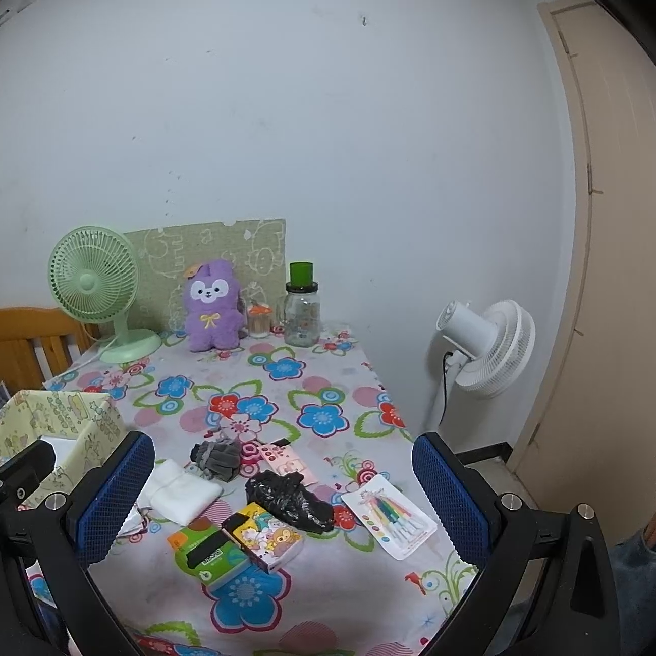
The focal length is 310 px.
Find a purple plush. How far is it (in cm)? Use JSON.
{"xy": [213, 322], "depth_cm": 68.3}
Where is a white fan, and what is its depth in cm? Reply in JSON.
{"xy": [493, 344], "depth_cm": 65.9}
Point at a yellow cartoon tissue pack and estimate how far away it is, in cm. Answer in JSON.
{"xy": [269, 541], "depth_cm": 26.2}
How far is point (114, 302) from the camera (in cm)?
57.9
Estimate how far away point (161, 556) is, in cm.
25.4
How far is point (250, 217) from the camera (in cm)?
71.7
